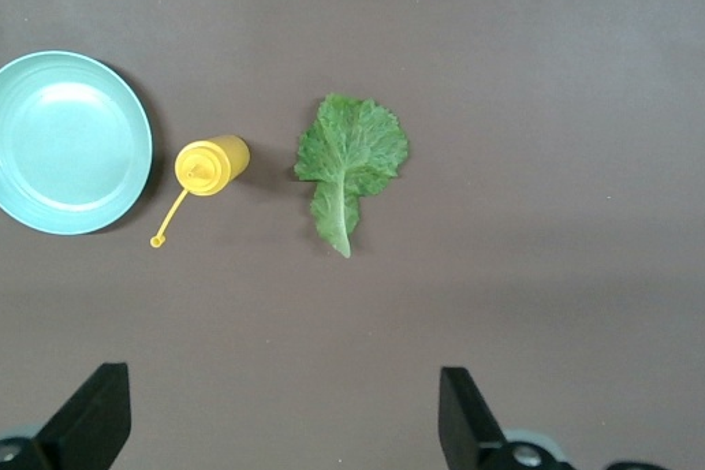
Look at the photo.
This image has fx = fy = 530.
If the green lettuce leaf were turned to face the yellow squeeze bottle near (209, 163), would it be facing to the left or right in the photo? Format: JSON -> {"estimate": "left"}
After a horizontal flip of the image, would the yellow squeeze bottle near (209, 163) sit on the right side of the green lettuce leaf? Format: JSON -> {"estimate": "yes"}
